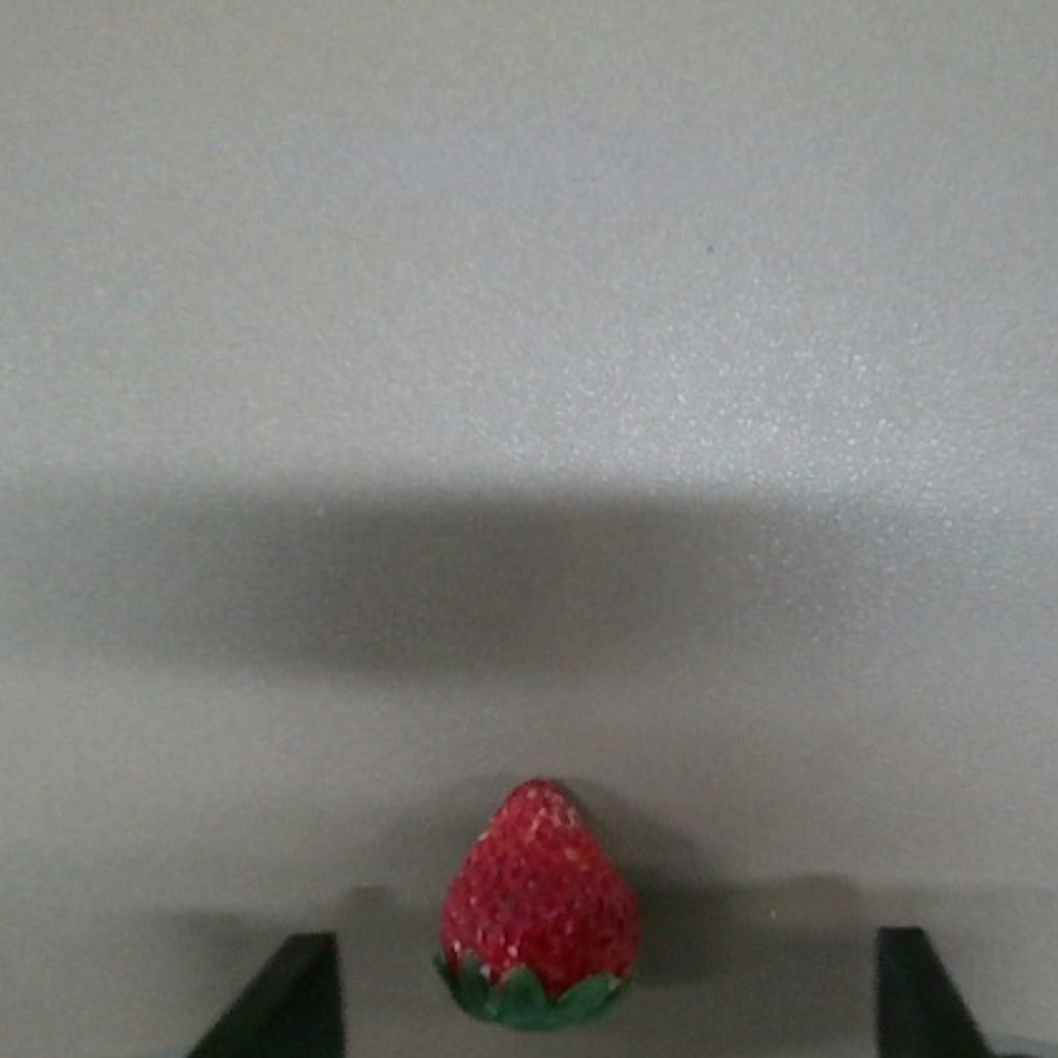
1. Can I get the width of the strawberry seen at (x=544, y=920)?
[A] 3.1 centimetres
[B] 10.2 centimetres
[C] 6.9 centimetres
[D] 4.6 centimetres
A
